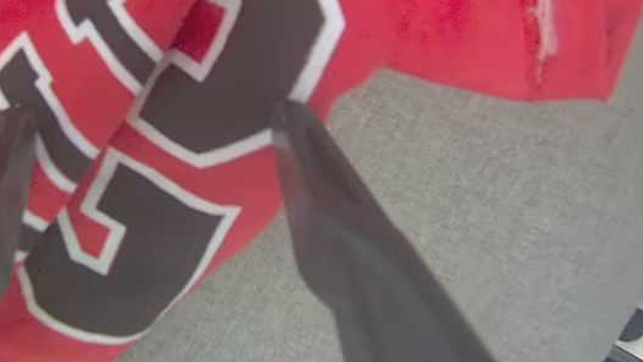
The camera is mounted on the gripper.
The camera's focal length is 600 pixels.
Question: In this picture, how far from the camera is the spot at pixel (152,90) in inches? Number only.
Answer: 4.2

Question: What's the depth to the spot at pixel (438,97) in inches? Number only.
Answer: 6.8

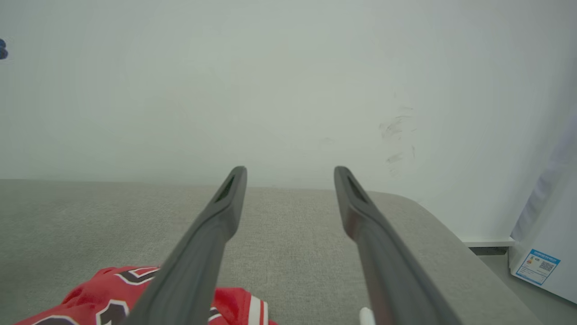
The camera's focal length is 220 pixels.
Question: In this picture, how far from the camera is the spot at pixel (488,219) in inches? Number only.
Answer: 29.3

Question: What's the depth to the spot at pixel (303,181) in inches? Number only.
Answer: 26.3

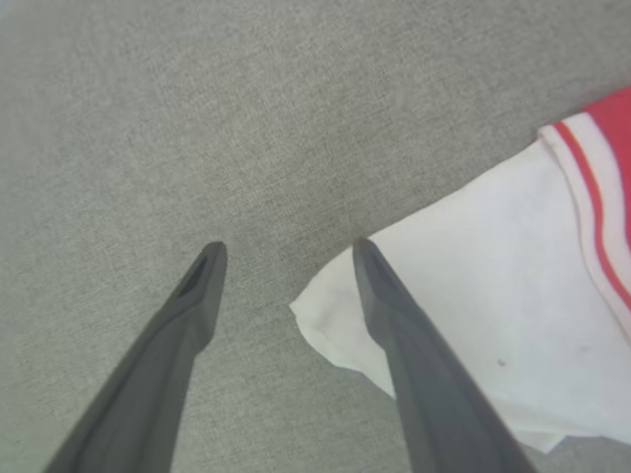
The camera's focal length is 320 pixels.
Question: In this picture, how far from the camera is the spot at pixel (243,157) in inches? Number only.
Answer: 5.9

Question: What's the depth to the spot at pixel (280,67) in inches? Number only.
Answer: 5.8

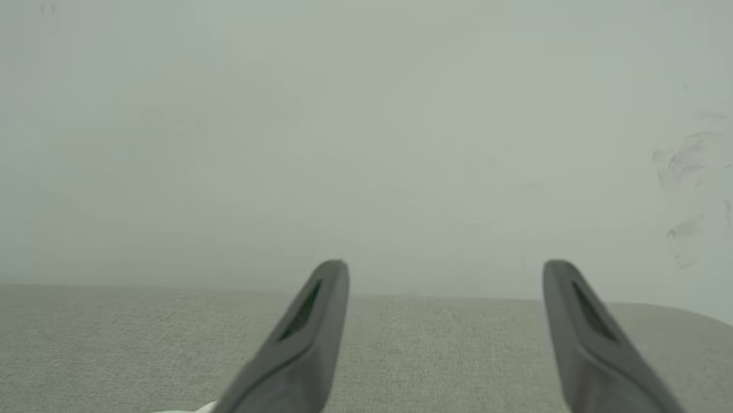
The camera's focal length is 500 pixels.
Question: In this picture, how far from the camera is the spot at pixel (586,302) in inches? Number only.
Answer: 3.3

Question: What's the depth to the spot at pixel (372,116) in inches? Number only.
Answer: 23.1

